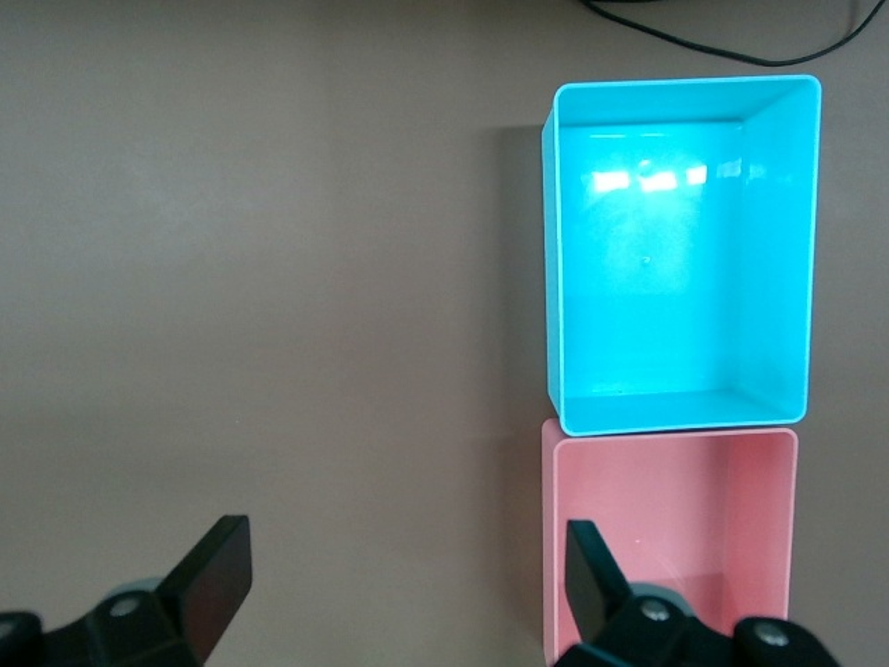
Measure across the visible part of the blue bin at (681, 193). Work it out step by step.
Physical span ≈ 32.2 cm
Opposite edges: (680, 80), (688, 428)
Span in pixels = √((688 − 680)² + (428 − 80)²) = 348 px
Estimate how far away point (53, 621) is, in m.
0.62
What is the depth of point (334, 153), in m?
0.57
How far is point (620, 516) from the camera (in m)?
0.62
